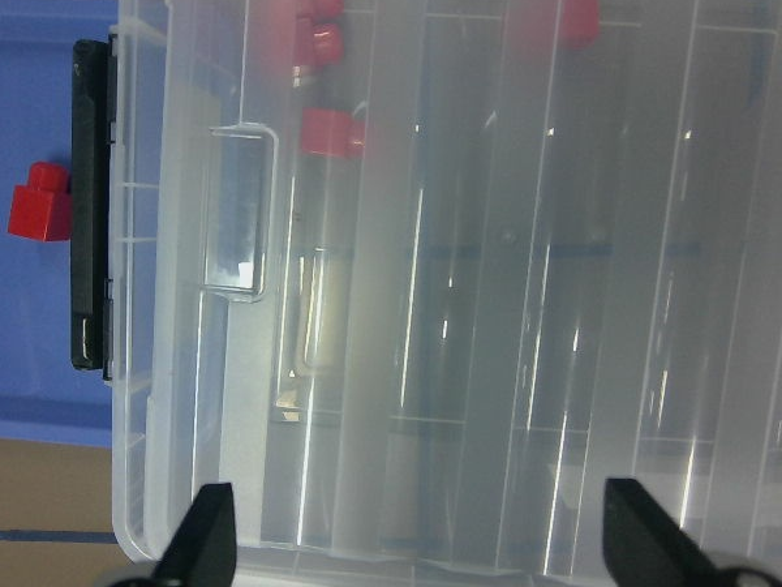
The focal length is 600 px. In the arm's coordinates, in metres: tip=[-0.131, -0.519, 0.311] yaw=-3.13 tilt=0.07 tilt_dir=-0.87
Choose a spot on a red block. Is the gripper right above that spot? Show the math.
Red block: pixel (42, 202)
Spot straight below the gripper: (405, 327)
Error right in the picture ≈ -0.263 m
Error up in the picture ≈ 0.100 m
Picture right, in the arm's axes = (cos(yaw), sin(yaw)) = (cos(-3.13), sin(-3.13)) = (-1.000, -0.012)
Picture up, in the arm's axes = (-sin(yaw), cos(yaw)) = (0.012, -1.000)
Move = error right × picture right + error up × picture up = -0.263 × (-1.000, -0.012) + 0.100 × (0.012, -1.000) = (0.264, -0.097) m
New position = tip + move = (-0.131, -0.519) + (0.264, -0.097) = (0.133, -0.616) m
Distance to move = √(0.264² + (-0.097)²) = 0.281 m
Lined up (within 0.02 m)? 0.281 ≥ 0.02, so no
